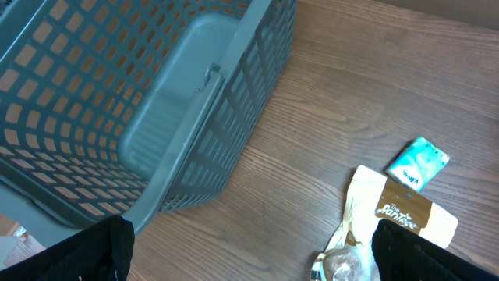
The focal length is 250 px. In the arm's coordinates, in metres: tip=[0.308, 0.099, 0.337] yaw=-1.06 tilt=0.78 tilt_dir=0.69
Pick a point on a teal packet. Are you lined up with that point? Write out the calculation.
Teal packet: pixel (422, 160)
Spot straight below the gripper: (283, 224)
Offset right in the image ≈ 0.210 m
Offset up in the image ≈ 0.093 m
Image right, in the arm's axes = (cos(yaw), sin(yaw)) = (cos(-1.06), sin(-1.06)) = (0.489, -0.872)
Image up, in the arm's axes = (-sin(yaw), cos(yaw)) = (0.872, 0.489)
Move = offset right × image right + offset up × image up = 0.210 × (0.489, -0.872) + 0.093 × (0.872, 0.489) = (0.184, -0.138) m
New position = tip + move = (0.308, 0.099) + (0.184, -0.138) = (0.492, -0.039) m
Distance to move = √(0.184² + (-0.138)²) = 0.230 m
Lined up (within 0.02 m)? 0.230 ≥ 0.02, so no
